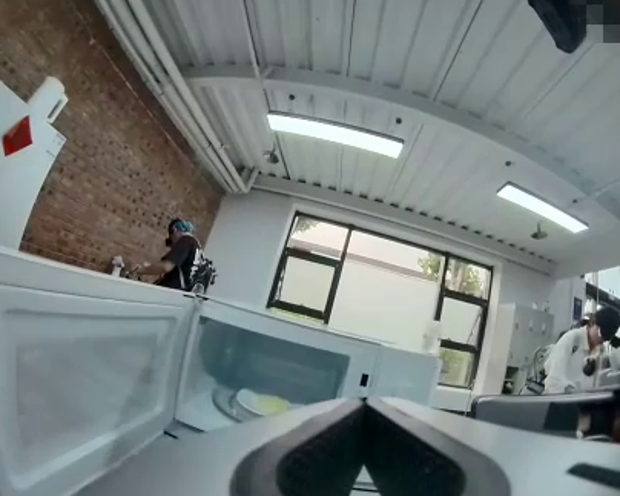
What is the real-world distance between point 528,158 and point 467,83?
804 mm

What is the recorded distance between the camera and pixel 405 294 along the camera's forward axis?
313.9cm

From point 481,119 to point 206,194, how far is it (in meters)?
3.174

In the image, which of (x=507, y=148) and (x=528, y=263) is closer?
(x=507, y=148)

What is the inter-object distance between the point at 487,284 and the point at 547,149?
2.393m

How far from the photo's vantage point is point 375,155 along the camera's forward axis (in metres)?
2.415

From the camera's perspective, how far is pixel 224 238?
11.010ft

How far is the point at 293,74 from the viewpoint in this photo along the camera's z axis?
1.692m

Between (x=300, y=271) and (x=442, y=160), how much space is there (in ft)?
7.718

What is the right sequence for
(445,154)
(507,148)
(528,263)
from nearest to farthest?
1. (507,148)
2. (445,154)
3. (528,263)

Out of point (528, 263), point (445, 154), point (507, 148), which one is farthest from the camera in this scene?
point (528, 263)

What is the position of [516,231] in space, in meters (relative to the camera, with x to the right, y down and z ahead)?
(2.896, -0.354, 2.516)

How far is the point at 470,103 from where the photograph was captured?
1.408 m

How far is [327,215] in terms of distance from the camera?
11.405 feet

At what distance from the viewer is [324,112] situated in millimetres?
2097

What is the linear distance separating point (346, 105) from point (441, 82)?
82.7cm

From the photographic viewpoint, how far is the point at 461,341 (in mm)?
2835

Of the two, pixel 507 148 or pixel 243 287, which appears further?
pixel 243 287

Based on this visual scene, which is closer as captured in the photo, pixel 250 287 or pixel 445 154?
pixel 445 154

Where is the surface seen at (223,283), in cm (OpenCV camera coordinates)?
(-121.1, 46.4, 319.9)

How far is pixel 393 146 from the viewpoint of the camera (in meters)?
1.711

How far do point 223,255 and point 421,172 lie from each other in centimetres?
277.3

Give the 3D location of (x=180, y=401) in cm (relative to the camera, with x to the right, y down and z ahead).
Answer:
(-22.7, 24.1, 32.2)
